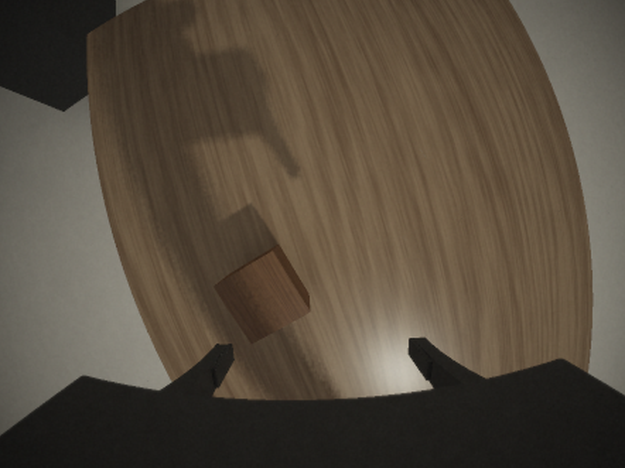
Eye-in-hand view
In the eye-in-hand camera, the up/down gap between the gripper's aim and point (379,81) is twenty-one centimetres up.
Expressed in the hand's own frame, the displacement to the cube is four centimetres to the left, one centimetre up and nine centimetres forward.
Lining my fingers up with point (379,81) takes a sideways move of six centimetres to the right.
In gripper coordinates, the offset from the fingertips to point (426,181) is eleven centimetres to the right, eleven centimetres up and fifteen centimetres forward.
